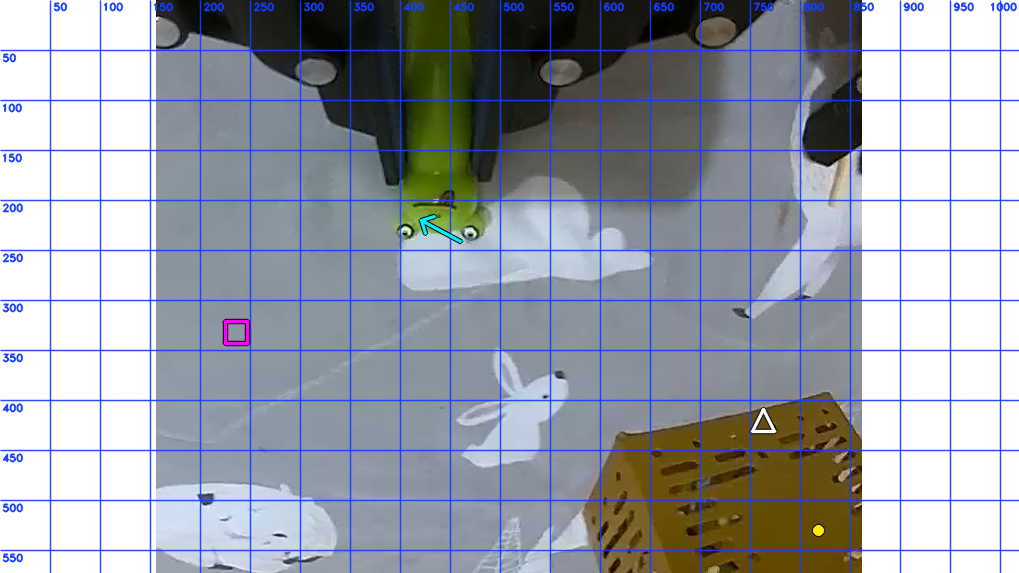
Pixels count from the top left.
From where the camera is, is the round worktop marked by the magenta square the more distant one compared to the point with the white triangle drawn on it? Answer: no
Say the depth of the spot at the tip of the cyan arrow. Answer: approx. 11.8 centimeters
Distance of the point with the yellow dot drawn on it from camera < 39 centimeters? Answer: yes
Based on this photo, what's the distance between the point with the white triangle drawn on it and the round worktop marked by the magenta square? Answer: approx. 24.8 centimeters
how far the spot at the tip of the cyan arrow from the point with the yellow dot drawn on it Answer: approx. 22.1 centimeters
